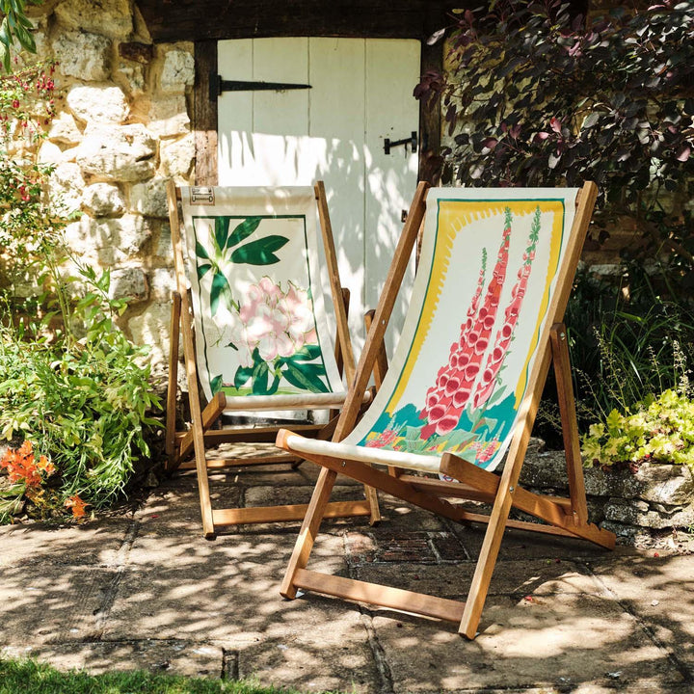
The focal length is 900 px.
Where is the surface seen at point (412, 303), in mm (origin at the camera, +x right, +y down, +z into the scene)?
(217, -146, 2982)

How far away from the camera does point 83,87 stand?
4320 mm

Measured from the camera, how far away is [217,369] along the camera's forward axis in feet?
11.4

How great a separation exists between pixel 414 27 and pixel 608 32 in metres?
1.37

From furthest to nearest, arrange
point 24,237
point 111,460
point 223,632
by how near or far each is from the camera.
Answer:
1. point 24,237
2. point 111,460
3. point 223,632

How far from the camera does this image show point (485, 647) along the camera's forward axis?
7.47ft

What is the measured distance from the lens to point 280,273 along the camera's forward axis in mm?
3670

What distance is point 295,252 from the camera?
370cm

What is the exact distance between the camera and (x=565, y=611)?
2.50 meters

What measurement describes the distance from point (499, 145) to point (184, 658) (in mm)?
2161

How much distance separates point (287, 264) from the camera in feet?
12.1

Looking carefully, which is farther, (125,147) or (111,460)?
(125,147)

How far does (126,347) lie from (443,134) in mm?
1877

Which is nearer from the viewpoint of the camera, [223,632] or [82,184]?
[223,632]

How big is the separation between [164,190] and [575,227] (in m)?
2.40

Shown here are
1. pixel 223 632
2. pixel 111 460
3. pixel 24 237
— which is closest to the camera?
pixel 223 632

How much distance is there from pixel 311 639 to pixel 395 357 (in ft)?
3.27

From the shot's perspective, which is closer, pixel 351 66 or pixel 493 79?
pixel 493 79

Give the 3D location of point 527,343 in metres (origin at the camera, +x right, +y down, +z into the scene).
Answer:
(0.54, -0.01, 2.67)

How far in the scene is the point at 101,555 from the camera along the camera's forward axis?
2914mm

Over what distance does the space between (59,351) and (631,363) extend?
8.65 feet

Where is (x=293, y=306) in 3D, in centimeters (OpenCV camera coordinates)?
(-22, -17, 364)

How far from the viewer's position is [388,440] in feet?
8.92
